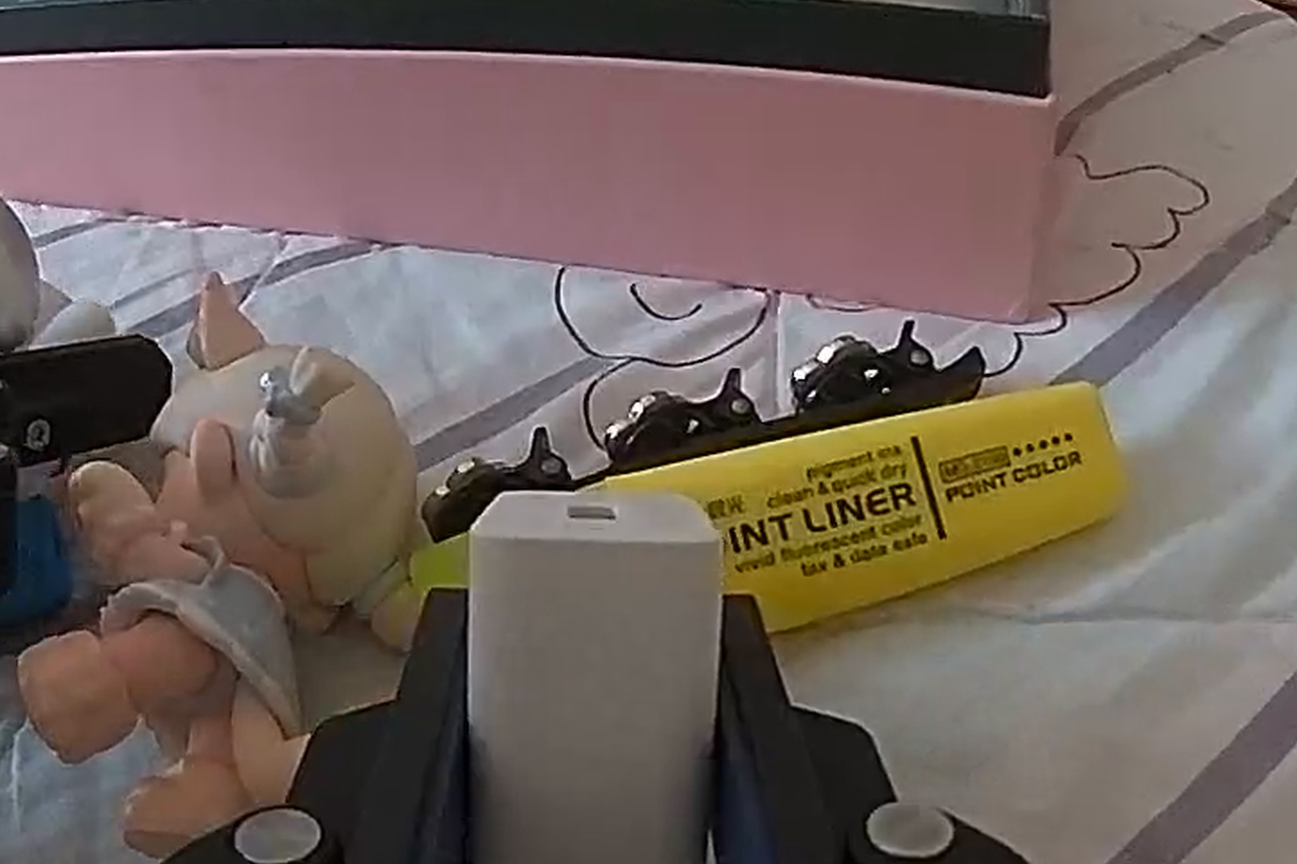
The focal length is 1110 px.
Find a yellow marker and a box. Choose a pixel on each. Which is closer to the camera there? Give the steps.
Yellow marker: pixel (868, 512), depth ≈ 14.5 cm
Box: pixel (829, 148), depth ≈ 18.6 cm
Compare the depths: 14.5 < 18.6
Closer: yellow marker
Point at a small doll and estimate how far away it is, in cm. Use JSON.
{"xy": [268, 520], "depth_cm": 14.1}
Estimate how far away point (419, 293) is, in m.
0.219
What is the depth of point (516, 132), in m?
0.207
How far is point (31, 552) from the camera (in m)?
0.160
